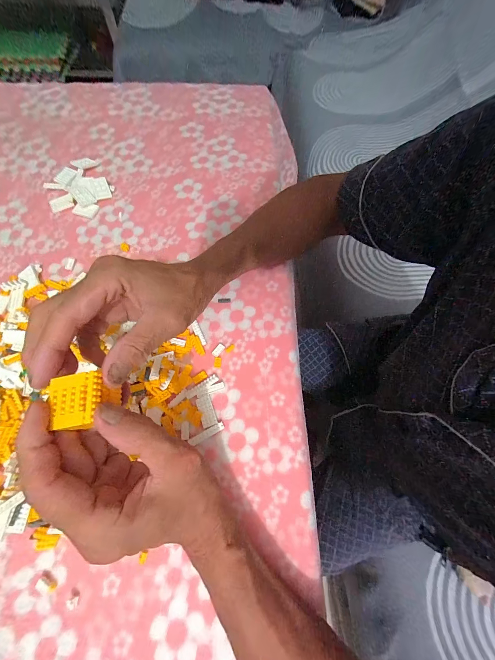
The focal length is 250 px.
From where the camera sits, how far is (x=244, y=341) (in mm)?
309

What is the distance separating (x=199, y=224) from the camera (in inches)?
14.89

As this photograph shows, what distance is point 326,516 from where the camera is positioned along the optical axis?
0.44 m

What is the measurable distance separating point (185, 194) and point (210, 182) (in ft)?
0.16

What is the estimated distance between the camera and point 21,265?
1.142ft

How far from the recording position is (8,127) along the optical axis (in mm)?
458

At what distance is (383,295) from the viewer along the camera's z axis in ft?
2.21

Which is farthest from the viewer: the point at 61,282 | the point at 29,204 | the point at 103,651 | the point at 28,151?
the point at 28,151

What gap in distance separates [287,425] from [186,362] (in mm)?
135

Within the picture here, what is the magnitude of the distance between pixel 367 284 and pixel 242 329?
0.51 metres

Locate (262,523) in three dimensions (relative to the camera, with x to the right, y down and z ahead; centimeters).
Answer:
(1.4, 18.3, 23.9)

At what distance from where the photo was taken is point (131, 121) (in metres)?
0.47

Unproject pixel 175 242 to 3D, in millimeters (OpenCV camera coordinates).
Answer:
(-105, -127, 368)

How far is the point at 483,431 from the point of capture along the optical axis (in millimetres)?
309

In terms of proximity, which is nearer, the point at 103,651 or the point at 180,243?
the point at 103,651

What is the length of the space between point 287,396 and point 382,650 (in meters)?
0.56

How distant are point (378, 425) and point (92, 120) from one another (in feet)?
2.55

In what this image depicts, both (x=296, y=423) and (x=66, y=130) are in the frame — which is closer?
(x=296, y=423)

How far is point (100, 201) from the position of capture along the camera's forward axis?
38.6cm

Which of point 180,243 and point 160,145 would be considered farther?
point 160,145

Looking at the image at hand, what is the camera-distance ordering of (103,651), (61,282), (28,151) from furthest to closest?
(28,151) > (61,282) > (103,651)

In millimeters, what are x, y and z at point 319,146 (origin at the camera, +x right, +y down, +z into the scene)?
(269, -686, 947)

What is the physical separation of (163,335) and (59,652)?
277 mm
